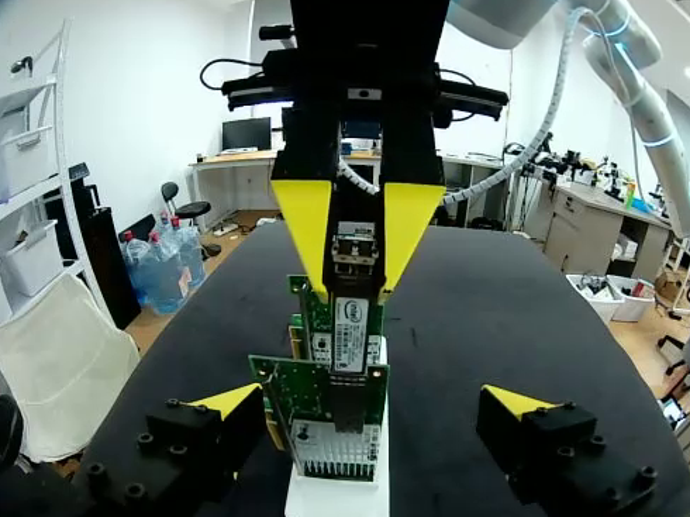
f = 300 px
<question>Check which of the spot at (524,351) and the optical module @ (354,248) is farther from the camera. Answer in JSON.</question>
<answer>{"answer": "spot at (524,351)"}</answer>
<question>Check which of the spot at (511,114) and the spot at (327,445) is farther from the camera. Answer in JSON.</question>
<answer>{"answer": "spot at (511,114)"}</answer>
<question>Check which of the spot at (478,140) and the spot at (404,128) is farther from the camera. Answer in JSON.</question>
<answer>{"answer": "spot at (478,140)"}</answer>
